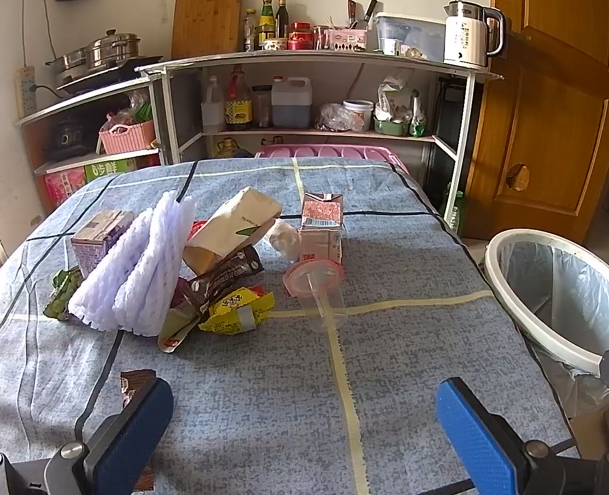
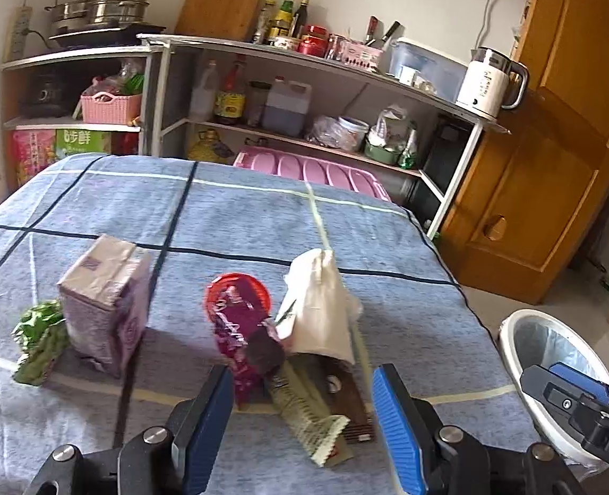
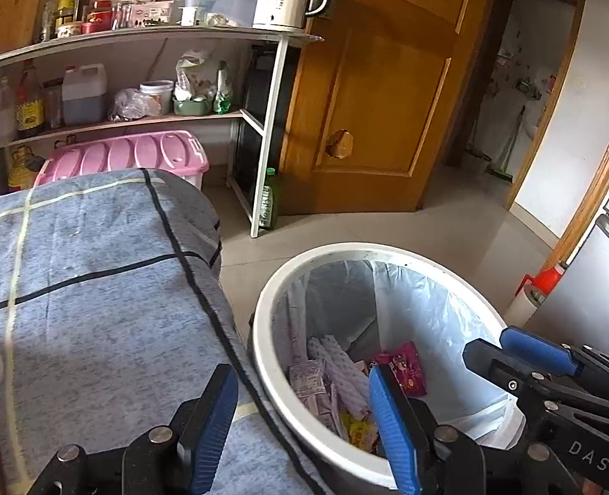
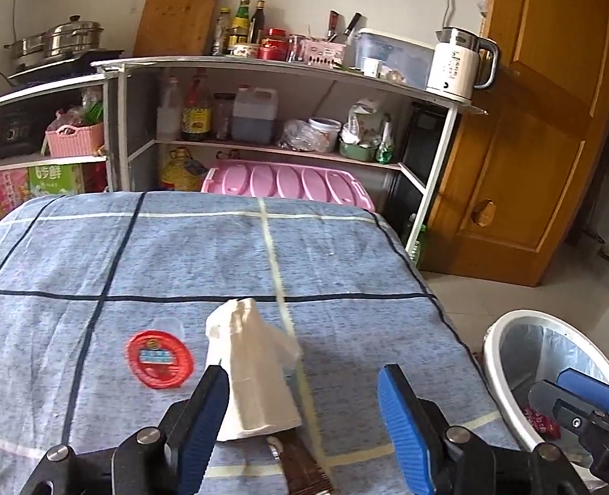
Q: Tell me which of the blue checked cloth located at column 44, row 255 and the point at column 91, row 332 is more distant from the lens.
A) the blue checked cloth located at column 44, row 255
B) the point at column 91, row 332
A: A) the blue checked cloth located at column 44, row 255
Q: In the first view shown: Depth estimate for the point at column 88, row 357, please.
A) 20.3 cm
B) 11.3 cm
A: A) 20.3 cm
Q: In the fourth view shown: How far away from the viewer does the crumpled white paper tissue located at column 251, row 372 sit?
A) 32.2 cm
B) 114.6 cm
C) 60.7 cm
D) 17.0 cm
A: D) 17.0 cm
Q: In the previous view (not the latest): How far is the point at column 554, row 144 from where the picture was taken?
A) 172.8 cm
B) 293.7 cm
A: A) 172.8 cm
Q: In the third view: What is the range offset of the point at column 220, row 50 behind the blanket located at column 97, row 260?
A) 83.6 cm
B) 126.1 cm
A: A) 83.6 cm
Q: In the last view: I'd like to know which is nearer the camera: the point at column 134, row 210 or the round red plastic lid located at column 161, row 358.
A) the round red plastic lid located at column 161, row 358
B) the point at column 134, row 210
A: A) the round red plastic lid located at column 161, row 358
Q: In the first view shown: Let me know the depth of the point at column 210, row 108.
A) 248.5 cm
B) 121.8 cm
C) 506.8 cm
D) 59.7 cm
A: B) 121.8 cm
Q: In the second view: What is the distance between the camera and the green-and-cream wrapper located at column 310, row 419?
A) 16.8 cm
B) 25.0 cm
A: A) 16.8 cm
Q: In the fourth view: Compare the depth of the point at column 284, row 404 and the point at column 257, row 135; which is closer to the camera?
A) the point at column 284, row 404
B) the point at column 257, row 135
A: A) the point at column 284, row 404
